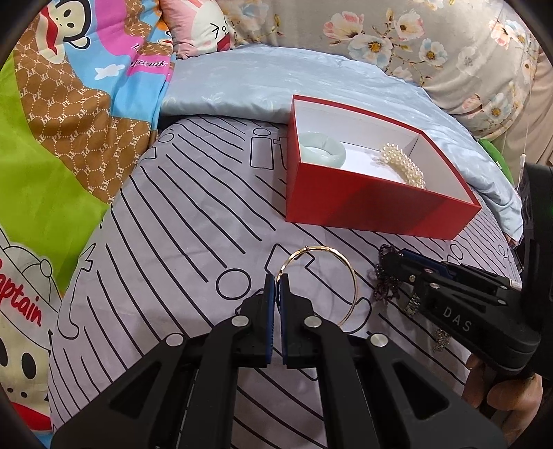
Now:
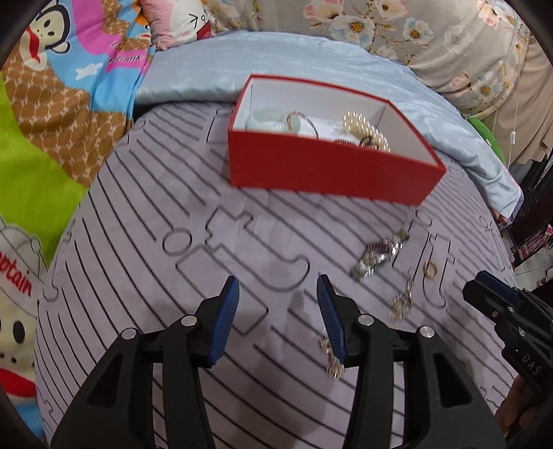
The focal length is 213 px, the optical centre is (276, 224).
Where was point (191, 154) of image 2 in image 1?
[234, 178]
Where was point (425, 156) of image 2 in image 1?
[463, 194]
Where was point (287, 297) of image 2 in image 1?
hidden
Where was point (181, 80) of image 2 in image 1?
[213, 92]
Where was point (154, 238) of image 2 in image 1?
[205, 279]
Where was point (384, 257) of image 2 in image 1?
hidden
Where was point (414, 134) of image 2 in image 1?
[450, 169]
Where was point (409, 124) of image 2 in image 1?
[445, 159]
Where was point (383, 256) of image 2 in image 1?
hidden
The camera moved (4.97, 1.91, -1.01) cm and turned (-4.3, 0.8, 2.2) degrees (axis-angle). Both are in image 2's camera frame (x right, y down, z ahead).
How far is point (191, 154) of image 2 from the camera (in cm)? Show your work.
In image 1: (234, 178)
Lens distortion: too large to triangulate
Depth by eye ≈ 22.4 cm
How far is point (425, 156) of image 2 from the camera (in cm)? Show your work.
In image 1: (463, 194)
Lens distortion: too large to triangulate
Depth by eye ≈ 20.5 cm
